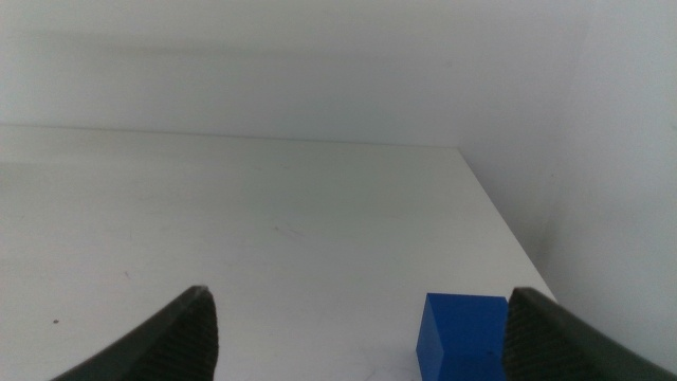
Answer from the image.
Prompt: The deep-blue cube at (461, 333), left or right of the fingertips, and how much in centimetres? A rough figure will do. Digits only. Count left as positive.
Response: -6

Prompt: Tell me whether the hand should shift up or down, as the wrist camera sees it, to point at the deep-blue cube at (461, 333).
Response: down

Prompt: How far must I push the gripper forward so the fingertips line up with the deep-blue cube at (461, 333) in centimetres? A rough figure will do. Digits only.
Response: 12

